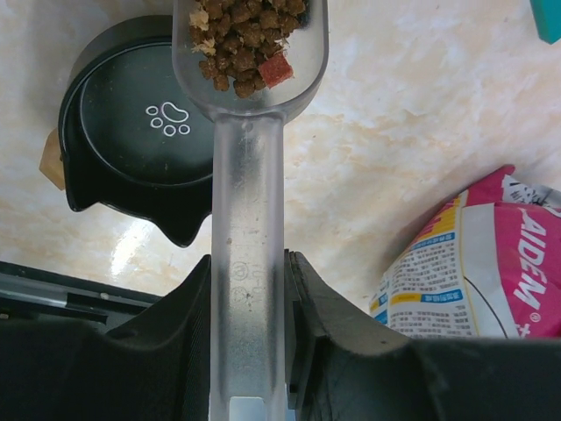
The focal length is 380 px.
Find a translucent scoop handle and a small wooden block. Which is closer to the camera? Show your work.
Translucent scoop handle: pixel (246, 389), depth ~ 11.6 cm
Small wooden block: pixel (50, 166), depth ~ 23.1 cm
Compare the depths: 11.6 < 23.1
Closer: translucent scoop handle
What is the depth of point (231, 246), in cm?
12.1
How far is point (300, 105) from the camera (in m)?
0.132
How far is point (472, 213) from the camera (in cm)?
37.0
